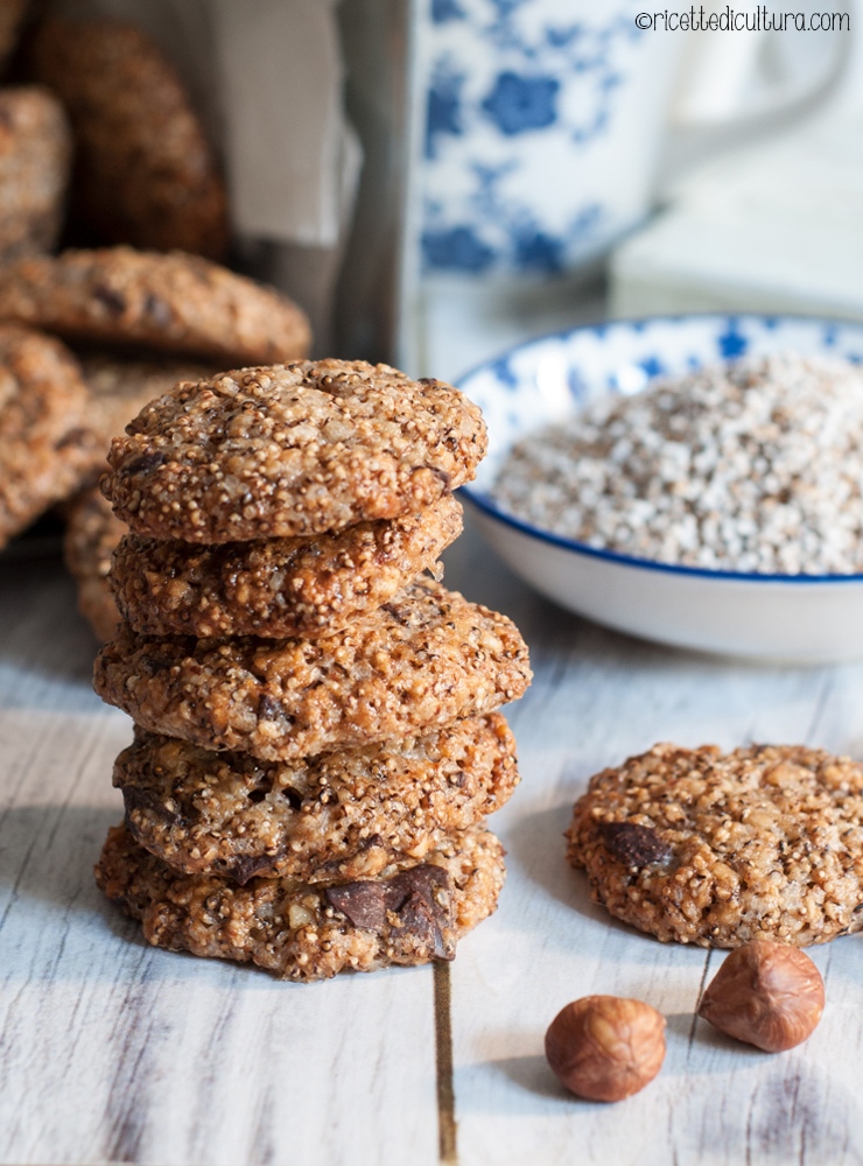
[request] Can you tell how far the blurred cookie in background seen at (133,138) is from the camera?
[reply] 46.1 centimetres
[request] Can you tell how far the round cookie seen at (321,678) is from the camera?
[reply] 28.0 centimetres
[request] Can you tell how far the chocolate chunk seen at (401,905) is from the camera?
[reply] 29.5 centimetres
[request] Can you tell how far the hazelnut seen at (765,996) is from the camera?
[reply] 27.7 centimetres
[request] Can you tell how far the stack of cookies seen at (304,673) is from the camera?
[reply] 27.9 centimetres
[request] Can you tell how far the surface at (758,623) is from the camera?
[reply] 35.6 centimetres
